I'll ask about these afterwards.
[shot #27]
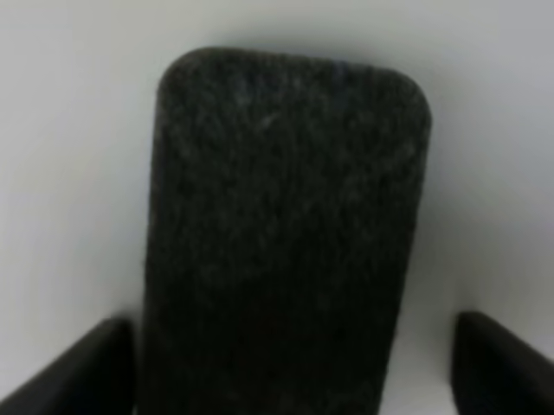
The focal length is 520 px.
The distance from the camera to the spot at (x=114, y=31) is 4.5 inches.
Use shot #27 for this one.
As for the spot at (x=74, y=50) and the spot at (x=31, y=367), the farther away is the spot at (x=74, y=50).
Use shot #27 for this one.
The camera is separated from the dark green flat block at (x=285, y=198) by 4.2 inches.
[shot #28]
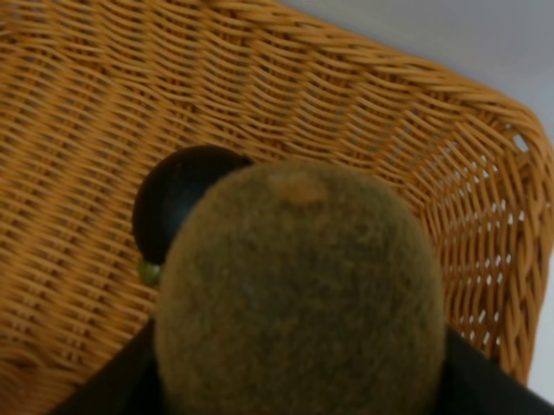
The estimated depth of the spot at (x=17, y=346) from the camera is 9.3 inches.
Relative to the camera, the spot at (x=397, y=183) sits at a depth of 10.9 inches.
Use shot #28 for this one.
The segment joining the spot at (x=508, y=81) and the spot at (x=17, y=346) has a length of 10.4 inches.
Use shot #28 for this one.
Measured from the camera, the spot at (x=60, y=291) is 9.6 inches away.
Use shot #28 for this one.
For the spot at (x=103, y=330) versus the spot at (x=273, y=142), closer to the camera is the spot at (x=103, y=330).
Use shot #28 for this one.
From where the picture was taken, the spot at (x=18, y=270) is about 9.6 inches away.
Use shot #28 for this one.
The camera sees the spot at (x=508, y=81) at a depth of 10.3 inches.
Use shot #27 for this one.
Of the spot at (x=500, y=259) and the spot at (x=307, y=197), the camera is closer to the spot at (x=307, y=197).
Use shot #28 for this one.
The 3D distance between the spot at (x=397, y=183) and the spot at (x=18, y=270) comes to 7.5 inches.
